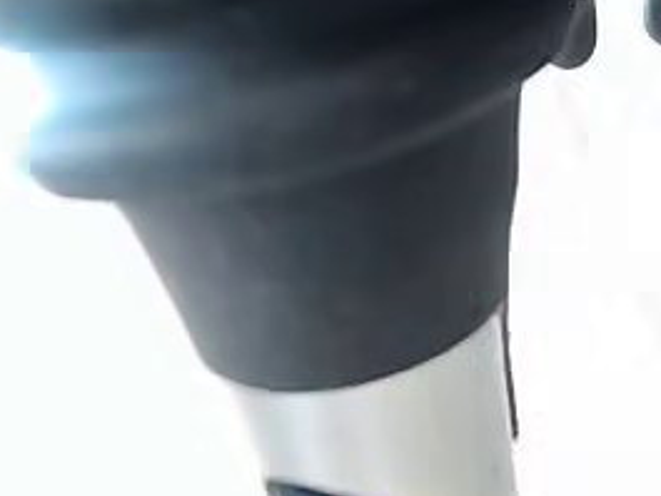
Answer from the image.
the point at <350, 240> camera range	2 inches
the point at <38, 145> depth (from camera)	2 inches
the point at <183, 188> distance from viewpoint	2 inches
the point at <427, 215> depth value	2 inches
